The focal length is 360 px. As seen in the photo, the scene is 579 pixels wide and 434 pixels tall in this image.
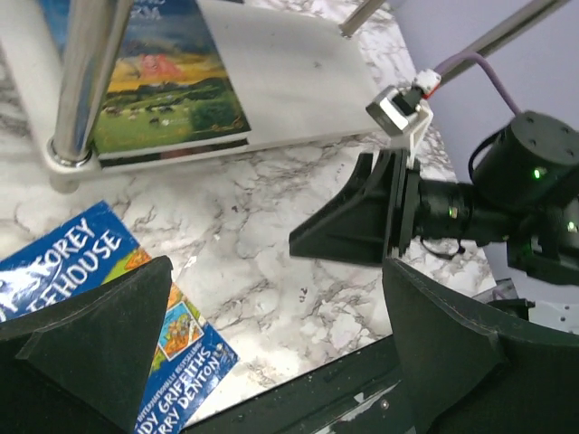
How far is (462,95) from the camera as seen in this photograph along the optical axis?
80.9 cm

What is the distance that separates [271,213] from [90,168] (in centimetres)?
22.7

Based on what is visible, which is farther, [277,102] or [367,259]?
[277,102]

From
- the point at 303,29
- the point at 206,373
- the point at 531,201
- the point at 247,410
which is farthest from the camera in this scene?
the point at 303,29

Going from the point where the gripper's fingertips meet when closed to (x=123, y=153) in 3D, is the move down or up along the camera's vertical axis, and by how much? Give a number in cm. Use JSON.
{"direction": "up", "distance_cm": 7.5}

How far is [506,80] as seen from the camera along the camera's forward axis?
2.433 feet

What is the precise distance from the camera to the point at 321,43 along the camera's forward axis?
0.541m

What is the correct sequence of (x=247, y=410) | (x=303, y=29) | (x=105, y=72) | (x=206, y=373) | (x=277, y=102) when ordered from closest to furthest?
(x=105, y=72) → (x=206, y=373) → (x=247, y=410) → (x=277, y=102) → (x=303, y=29)

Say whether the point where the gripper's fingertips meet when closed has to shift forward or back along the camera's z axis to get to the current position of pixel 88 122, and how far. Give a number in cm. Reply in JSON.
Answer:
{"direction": "forward", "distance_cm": 8.9}

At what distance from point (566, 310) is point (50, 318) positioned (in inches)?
21.26

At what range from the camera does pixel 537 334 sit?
0.070 m

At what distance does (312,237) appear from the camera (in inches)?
12.04

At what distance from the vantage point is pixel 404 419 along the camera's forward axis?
18.89 inches

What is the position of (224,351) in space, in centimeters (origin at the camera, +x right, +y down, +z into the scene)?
(-6.5, 12.4, 33.9)

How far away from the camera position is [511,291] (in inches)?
30.32

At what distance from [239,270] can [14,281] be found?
0.207m

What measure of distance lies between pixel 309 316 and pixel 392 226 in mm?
198

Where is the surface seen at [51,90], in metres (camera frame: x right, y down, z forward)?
(-0.197, -0.107, 0.286)

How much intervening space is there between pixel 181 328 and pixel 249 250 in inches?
5.11

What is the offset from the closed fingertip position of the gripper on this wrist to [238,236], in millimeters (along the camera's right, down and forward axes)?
(-58, -1, 274)

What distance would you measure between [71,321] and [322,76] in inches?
19.78

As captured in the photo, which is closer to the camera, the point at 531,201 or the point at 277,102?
the point at 531,201

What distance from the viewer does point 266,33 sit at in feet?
1.551

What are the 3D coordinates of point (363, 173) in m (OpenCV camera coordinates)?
(0.070, -0.048, 0.351)

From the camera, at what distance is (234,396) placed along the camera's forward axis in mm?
360

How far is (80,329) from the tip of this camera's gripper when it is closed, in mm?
79

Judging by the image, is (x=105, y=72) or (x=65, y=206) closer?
(x=105, y=72)
